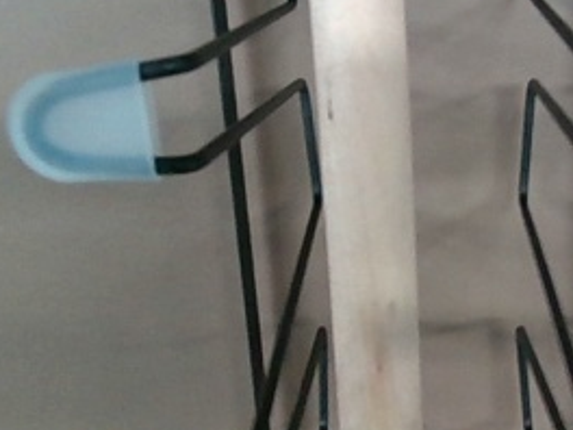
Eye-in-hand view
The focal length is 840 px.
closer one? the spot at pixel (339, 127) / the spot at pixel (70, 216)
1: the spot at pixel (70, 216)
2: the spot at pixel (339, 127)
=> 2
Work out how far the spot at pixel (435, 96) is from the spot at pixel (265, 18).
1: 2.5 inches
2: 1.2 inches
=> 1
Measure the spot at pixel (246, 68) to the spot at pixel (139, 313), straight line.
1: 2.4 inches
2: 4.1 inches
=> 2
If I'm looking through this camera, how far away is the spot at pixel (265, 18)?
1: 5.4 inches
2: 11.5 inches
=> 2
Under 6.6 inches from the camera, the spot at pixel (246, 68)?
1: Yes
2: No
=> 2
how far away is the spot at pixel (70, 216) from the spot at pixel (339, 127)
1: 8.7 inches
2: 4.2 inches
3: 2.0 inches
=> 1
